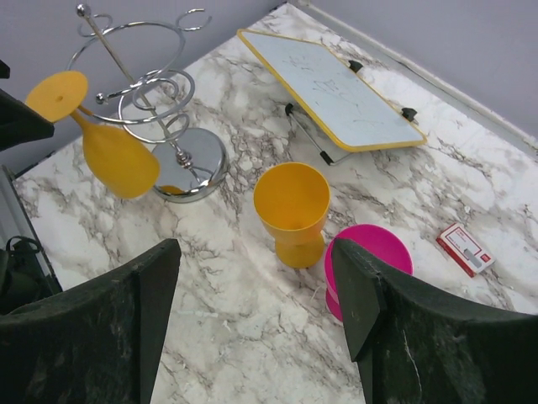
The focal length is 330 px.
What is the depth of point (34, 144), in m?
0.658
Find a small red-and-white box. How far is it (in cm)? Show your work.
Position in the image: (458, 243)
Endpoints: (455, 259), (475, 240)
Size in the image = √((475 − 455)² + (259 − 240)²) = 28 px
Real size ≈ 3.9 cm
Distance from the camera = focal length × real size ÷ size in the image = 330 × 3.9 ÷ 28 = 46.0 cm
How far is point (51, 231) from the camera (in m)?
0.572
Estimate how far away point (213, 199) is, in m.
0.558
